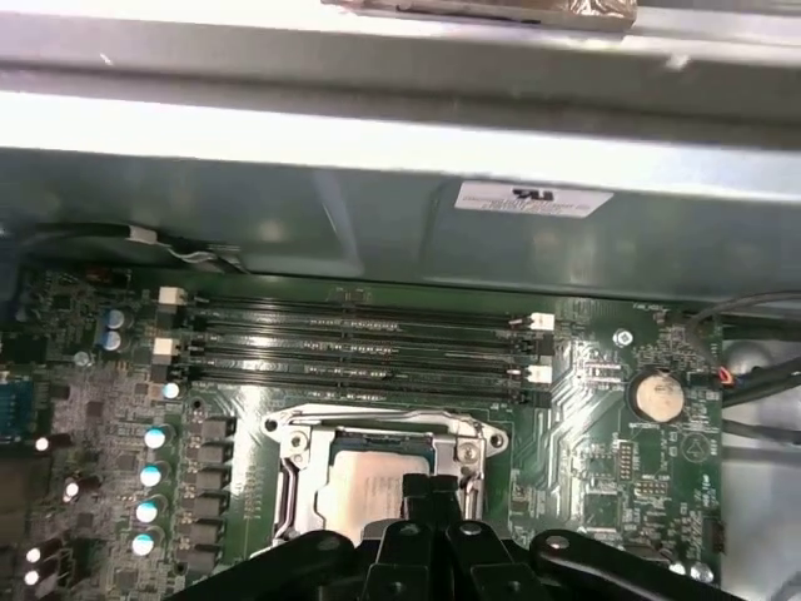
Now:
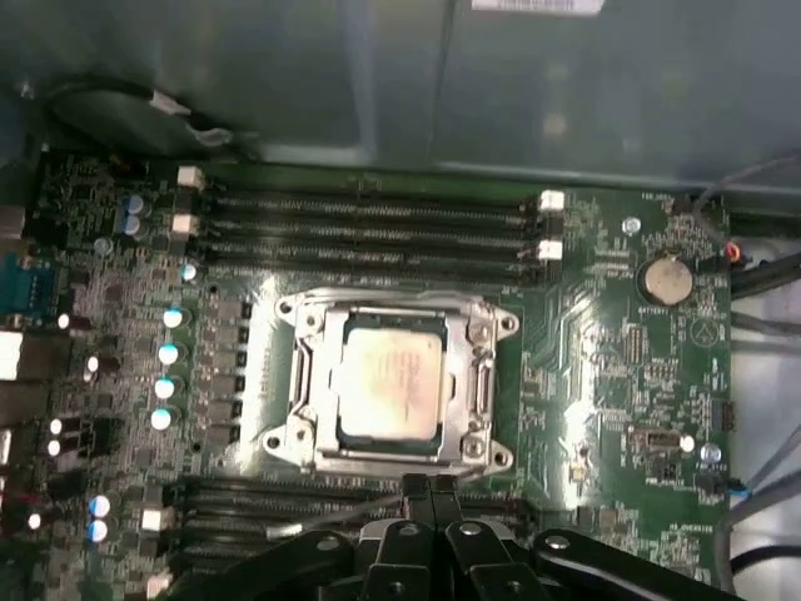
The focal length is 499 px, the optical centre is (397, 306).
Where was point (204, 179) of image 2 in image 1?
[186, 297]
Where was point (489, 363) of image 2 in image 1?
[478, 484]
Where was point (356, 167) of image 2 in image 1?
[342, 277]
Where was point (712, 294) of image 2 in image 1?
[704, 408]
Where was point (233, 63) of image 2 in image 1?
[211, 217]
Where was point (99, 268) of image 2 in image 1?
[80, 382]
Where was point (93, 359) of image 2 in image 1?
[73, 482]
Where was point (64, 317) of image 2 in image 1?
[43, 439]
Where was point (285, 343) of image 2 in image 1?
[271, 460]
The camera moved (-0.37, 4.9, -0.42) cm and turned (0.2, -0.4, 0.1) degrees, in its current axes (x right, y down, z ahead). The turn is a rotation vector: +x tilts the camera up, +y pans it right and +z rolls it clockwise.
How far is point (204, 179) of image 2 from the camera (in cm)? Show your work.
Same point in image 1: (186, 297)
Lens distortion: small
With the camera's turn undone = (186, 297) rotated by (-0.2, 0.4, -0.1) degrees = (190, 299)
Shift in y = 299 - 179 = 120 px
Pixels from centre = 299 - 306 = -7 px
Depth = (focal length * move down - pixels from centre * move ahead) / shift = (499 * 4.9 - (-7) * (-0.42)) / 120 = (2445.1 - 2.94) / 120 = 2442.16 / 120 = 20.4 cm
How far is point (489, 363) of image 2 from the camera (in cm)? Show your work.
Same point in image 1: (478, 484)
Lens distortion: small
With the camera's turn undone = (478, 484) rotated by (-0.2, 0.4, -0.1) degrees = (482, 486)
Shift in y = 486 - 363 = 123 px
Pixels from centre = 486 - 306 = 180 px
Depth = (focal length * move down - pixels from centre * move ahead) / shift = (499 * 4.9 - 180 * (-0.42)) / 123 = (2445.1 - (-75.6)) / 123 = 2520.7 / 123 = 20.5 cm
